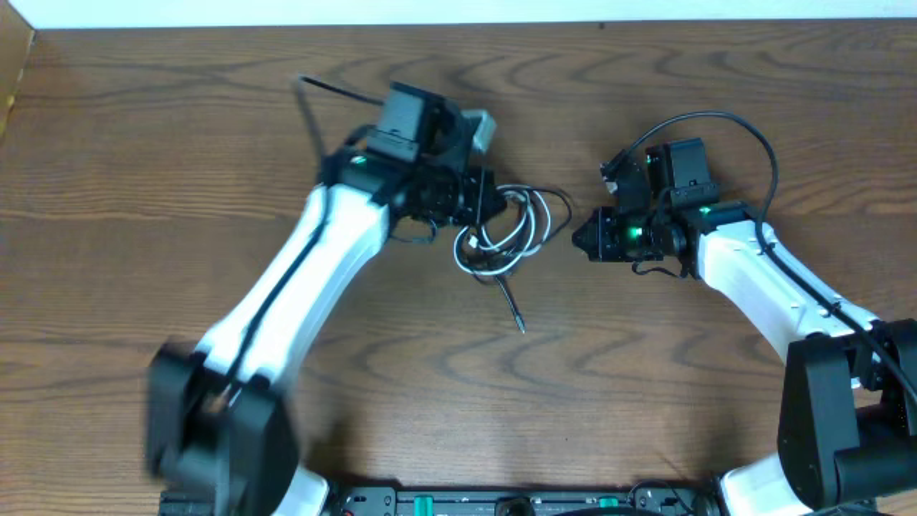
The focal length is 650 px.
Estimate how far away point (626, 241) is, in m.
0.772
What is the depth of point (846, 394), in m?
0.440
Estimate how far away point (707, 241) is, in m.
0.605
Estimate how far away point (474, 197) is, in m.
0.702
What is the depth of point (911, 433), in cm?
44.3
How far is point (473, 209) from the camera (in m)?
0.702
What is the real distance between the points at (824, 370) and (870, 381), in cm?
7.8
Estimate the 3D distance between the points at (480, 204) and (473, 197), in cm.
1.3
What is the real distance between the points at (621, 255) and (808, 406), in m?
0.363
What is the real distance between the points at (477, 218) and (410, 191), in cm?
12.7
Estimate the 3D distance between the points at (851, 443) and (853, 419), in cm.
1.7
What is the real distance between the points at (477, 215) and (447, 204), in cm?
3.4
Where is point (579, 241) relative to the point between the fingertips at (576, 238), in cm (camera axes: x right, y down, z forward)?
0.1, 0.4, -1.7
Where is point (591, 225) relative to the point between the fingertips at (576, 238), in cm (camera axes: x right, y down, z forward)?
1.1, -1.5, -4.3
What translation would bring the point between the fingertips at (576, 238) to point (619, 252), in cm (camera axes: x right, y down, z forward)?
3.5, 2.0, -9.5
